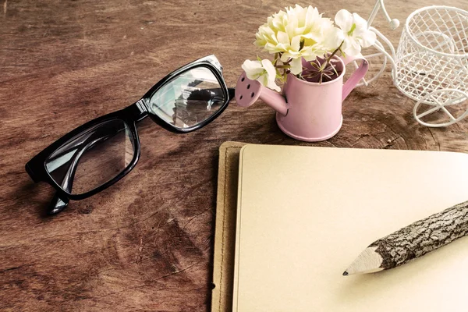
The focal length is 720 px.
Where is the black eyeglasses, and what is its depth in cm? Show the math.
Position in the image: (119, 133)
Edge pixels: (33, 180), (221, 76)
Size in the image = sqrt((221 - 33)^2 + (180 - 76)^2) = 215 px
Actual size ≈ 14.0 cm
Depth = focal length * actual size / size in the image = 720 * 14.0 / 215 = 46.9 cm
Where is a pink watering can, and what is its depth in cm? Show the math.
Position in the image: (304, 101)
Edge pixels: (239, 104), (359, 81)
Size in the image = sqrt((359 - 239)^2 + (104 - 81)^2) = 122 px
Actual size ≈ 7.8 cm
Depth = focal length * actual size / size in the image = 720 * 7.8 / 122 = 46.0 cm
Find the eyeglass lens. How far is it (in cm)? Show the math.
Position in the image: (92, 157)
Edge pixels: (54, 180), (130, 134)
Size in the image = sqrt((130 - 54)^2 + (180 - 134)^2) = 89 px
Actual size ≈ 5.8 cm
Depth = focal length * actual size / size in the image = 720 * 5.8 / 89 = 46.9 cm
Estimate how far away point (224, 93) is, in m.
0.49
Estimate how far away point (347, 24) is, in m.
0.42
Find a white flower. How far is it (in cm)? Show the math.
Position in the image: (296, 35)
Edge pixels: (256, 37), (342, 36)
Size in the image = sqrt((342 - 256)^2 + (37 - 36)^2) = 86 px
Actual size ≈ 5.1 cm
Depth = focal length * actual size / size in the image = 720 * 5.1 / 86 = 42.7 cm
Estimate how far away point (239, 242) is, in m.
0.42
